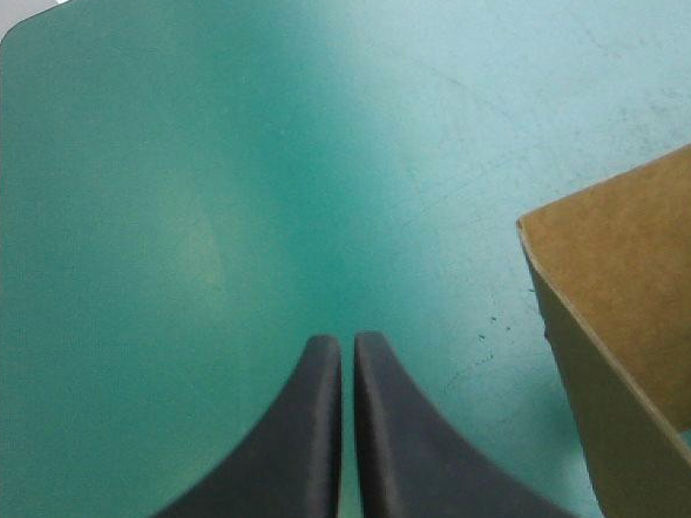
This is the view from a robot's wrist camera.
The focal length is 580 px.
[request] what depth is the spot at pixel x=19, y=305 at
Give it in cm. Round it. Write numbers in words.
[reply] Forty-seven centimetres.
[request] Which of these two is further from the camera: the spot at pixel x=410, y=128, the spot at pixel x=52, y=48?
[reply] The spot at pixel x=52, y=48.
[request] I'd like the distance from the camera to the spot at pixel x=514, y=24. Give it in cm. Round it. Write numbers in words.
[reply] Forty-three centimetres.
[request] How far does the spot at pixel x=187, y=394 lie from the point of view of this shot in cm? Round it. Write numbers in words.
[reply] Forty-one centimetres.
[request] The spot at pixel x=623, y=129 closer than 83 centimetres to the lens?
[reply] Yes.
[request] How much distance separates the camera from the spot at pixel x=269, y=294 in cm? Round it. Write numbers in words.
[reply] Forty-two centimetres.
